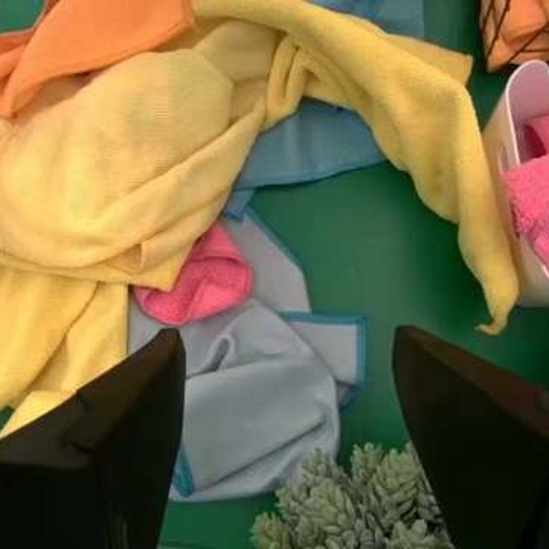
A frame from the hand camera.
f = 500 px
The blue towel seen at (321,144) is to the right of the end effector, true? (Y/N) Y
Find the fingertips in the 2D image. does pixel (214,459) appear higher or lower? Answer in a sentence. Pixel (214,459) is lower in the 2D image.
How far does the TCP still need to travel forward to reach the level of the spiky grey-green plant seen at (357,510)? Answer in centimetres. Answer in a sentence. Only counting the approach direction, the spiky grey-green plant seen at (357,510) is forward of the fingertip plane by 7.2 cm.
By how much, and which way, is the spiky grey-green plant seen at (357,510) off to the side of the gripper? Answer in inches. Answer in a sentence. The lateral move that lines the hand up with the spiky grey-green plant seen at (357,510) is 1.6 in to the right.
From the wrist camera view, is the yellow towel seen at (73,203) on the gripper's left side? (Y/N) Y
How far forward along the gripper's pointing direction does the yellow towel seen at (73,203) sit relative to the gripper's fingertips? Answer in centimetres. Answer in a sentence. The forward distance from the fingertips along the approach axis to the yellow towel seen at (73,203) is 19.8 cm.
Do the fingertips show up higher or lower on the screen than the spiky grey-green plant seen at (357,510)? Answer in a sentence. In the photo, the fingertips appear higher than the spiky grey-green plant seen at (357,510).
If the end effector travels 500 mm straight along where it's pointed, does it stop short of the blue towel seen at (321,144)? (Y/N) N
